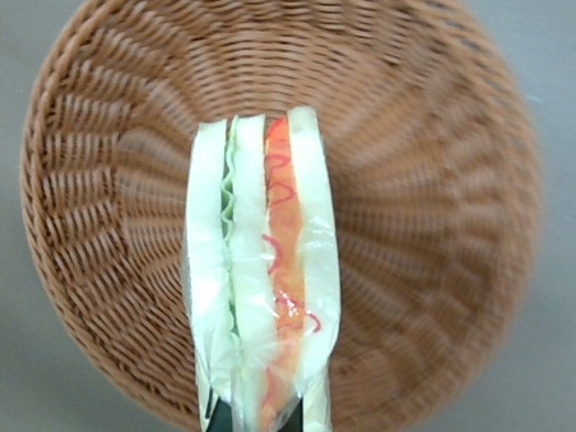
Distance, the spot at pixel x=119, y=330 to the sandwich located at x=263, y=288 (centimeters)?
21.7 cm
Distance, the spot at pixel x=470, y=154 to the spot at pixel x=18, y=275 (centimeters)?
33.6 cm
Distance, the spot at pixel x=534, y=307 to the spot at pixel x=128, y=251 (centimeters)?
26.9 cm
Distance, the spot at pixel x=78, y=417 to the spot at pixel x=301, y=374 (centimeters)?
33.6 cm
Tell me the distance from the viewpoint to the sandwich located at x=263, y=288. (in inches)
5.6 in
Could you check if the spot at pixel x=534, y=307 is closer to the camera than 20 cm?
no
